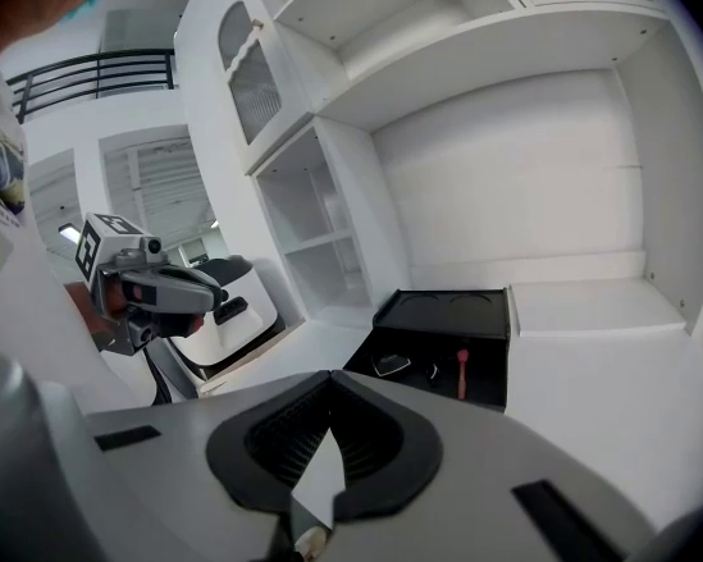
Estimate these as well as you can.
What's the 3D distance the spot at pixel (265, 176) to the spot at pixel (193, 204), in cm? Answer in a sentence.
Answer: Going straight from the spot at pixel (265, 176) to the spot at pixel (193, 204) covers 438.4 cm.
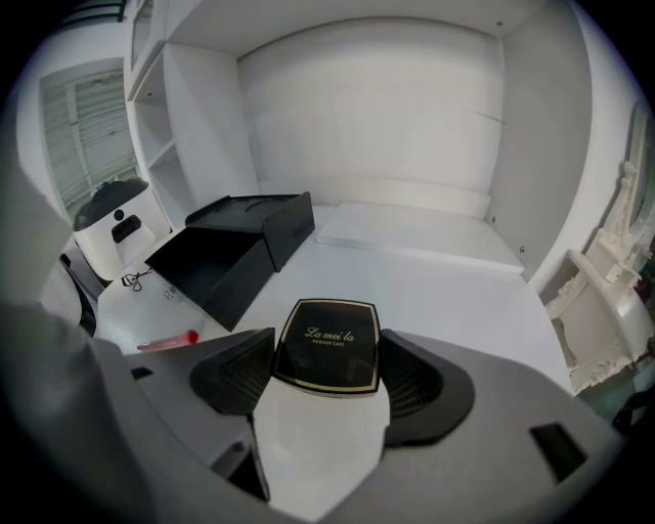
What's the 3D distance the spot at pixel (320, 181) to the spot at pixel (444, 304), in cm? Answer in a sentence.
Answer: Going straight from the spot at pixel (320, 181) to the spot at pixel (444, 304) covers 40.9 cm.
